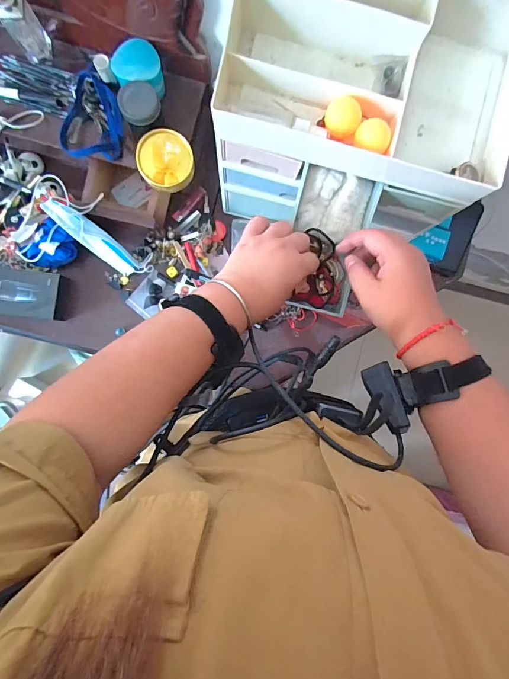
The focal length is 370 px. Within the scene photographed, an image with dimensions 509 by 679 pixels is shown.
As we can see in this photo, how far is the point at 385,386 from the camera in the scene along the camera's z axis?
1.229ft

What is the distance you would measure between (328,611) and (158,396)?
0.225m

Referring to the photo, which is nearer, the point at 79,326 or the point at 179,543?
the point at 179,543

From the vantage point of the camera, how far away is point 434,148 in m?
0.430

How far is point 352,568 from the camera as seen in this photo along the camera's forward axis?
0.529 ft

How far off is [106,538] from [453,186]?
1.546 feet

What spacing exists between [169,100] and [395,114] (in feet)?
1.198

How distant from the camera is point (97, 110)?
0.565 metres

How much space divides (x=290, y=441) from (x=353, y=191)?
12.26 inches

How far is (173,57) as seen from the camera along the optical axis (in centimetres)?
55.1

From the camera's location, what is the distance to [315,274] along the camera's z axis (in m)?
0.498

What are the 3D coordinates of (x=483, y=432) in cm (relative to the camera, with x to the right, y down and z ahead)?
(19.5, 7.9, 31.4)

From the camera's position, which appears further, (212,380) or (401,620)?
(212,380)

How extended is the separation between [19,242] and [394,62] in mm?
625

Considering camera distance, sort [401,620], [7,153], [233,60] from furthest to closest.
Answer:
1. [7,153]
2. [233,60]
3. [401,620]

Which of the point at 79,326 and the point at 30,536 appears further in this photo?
the point at 79,326

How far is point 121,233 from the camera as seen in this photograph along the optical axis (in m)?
0.638

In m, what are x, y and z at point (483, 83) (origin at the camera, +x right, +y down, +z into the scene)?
(0.271, -0.303, 0.438)

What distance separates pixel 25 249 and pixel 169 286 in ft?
0.821

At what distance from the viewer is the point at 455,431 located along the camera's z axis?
32.8 centimetres

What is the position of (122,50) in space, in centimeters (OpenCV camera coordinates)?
(-18.8, -40.9, 52.5)

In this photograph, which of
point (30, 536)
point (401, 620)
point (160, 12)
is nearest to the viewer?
point (401, 620)

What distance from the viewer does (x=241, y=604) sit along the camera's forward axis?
0.460 ft
